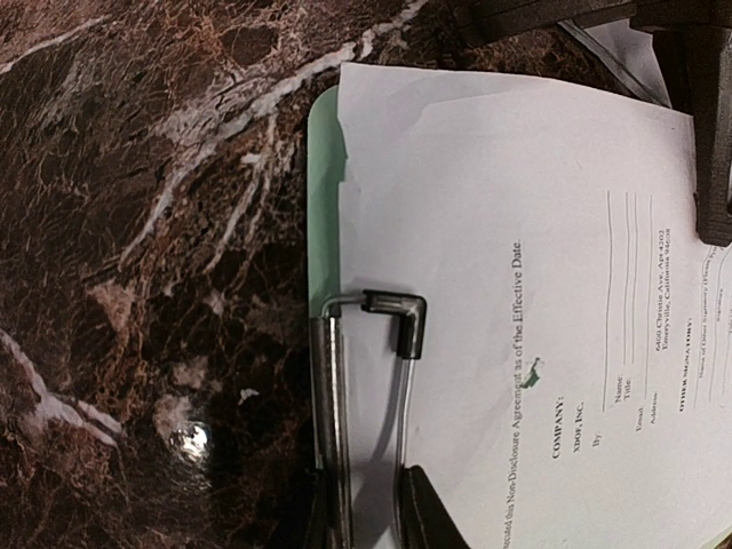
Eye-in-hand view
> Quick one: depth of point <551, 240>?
about 100 mm
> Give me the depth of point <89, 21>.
about 94 mm
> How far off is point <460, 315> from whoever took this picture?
about 97 mm
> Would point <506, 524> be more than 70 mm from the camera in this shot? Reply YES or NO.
YES
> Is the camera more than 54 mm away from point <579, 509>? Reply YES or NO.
YES
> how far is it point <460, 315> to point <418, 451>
about 37 mm
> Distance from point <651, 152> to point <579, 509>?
about 124 mm
